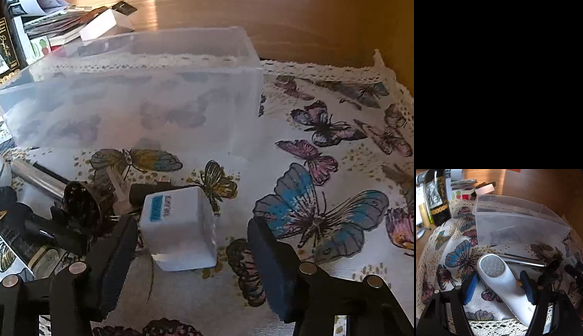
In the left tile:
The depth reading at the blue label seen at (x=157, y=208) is 10.6 centimetres.
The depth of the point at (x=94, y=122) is 17.6 centimetres.
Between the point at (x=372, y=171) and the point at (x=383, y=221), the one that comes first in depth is the point at (x=383, y=221).
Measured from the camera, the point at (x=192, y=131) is 17.9 centimetres away.
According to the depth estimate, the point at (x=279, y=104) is 24.7 centimetres from the camera.
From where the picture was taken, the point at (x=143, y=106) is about 16.5 centimetres away.
